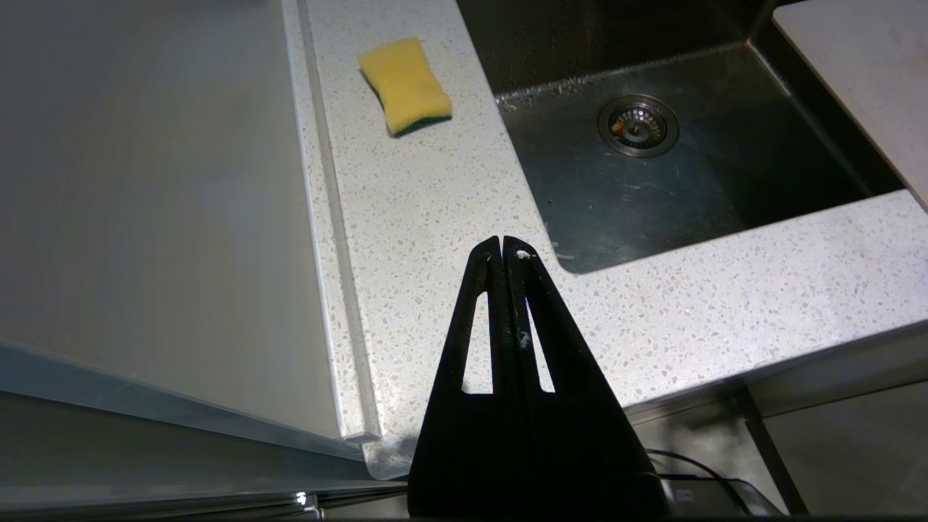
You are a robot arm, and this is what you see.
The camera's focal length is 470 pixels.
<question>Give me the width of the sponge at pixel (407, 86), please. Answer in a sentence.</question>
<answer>The true width of the sponge at pixel (407, 86) is 5.6 centimetres.</answer>
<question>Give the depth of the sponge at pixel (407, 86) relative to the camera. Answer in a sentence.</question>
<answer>Along the camera's viewing axis, the sponge at pixel (407, 86) is 42.7 centimetres out.</answer>
